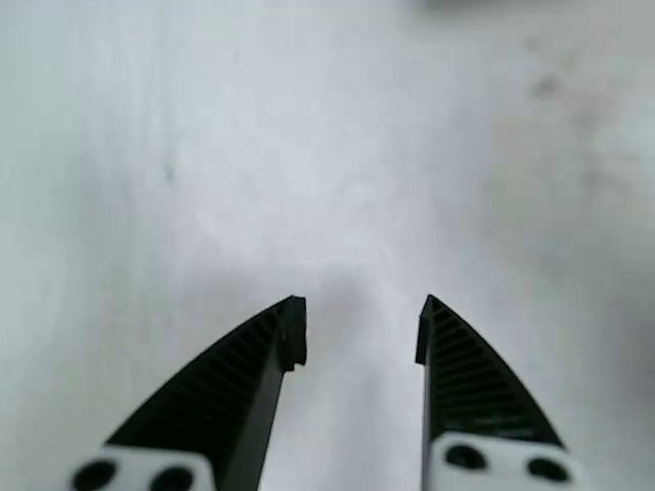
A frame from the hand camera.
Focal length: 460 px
1. depth of the point at 479,470
Answer in cm.
7.3
2. How far does the point at 294,40 lie from the point of view of this shot (cm)?
17.7
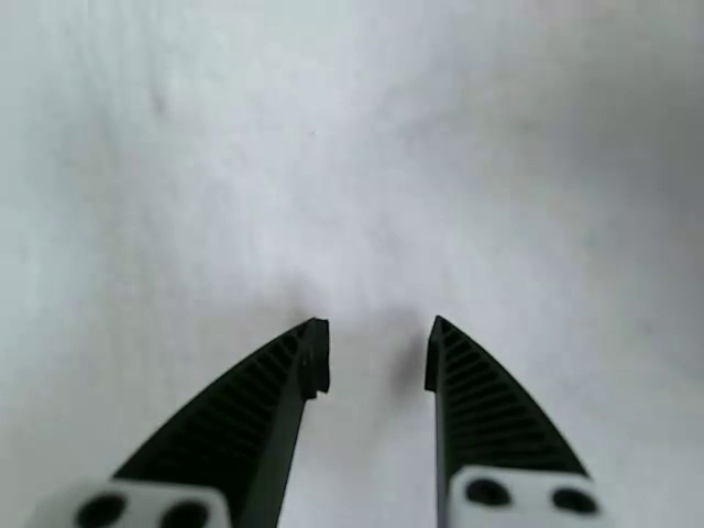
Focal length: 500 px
3. depth of the point at 47,488
Answer in cm.
15.7
4. How far does the point at 702,174 lie from the point of view of this shot (cm)?
12.0
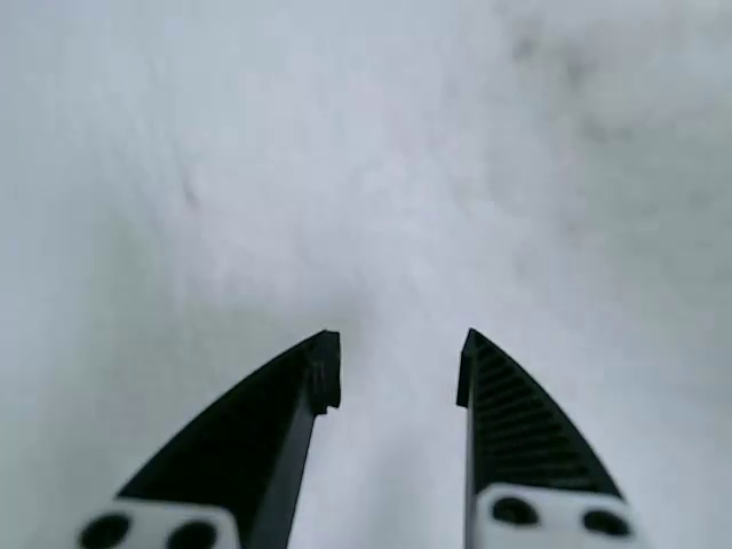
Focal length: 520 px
5. depth of the point at 628,478
Answer in cm.
16.1
6. How far does the point at 538,259 lie from the point of view of this shot (cm)?
17.3
